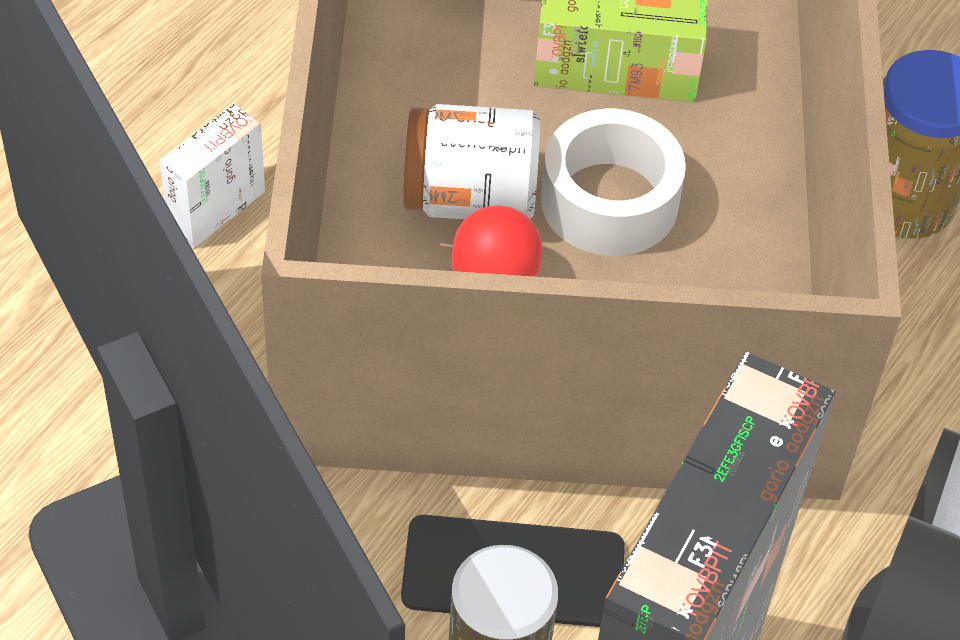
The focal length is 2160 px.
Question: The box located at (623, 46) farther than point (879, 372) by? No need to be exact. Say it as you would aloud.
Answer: thirty centimetres

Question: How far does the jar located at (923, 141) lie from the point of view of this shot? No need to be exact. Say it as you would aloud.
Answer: one hundred fifty-seven centimetres

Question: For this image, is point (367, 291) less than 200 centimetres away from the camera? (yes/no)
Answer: yes

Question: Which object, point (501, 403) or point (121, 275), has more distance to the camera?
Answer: point (501, 403)

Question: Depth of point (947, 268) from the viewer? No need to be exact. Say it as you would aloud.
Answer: one hundred sixty-five centimetres

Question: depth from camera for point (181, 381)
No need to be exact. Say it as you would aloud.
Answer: one hundred eighteen centimetres

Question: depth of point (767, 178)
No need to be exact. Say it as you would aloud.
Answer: one hundred sixty-nine centimetres

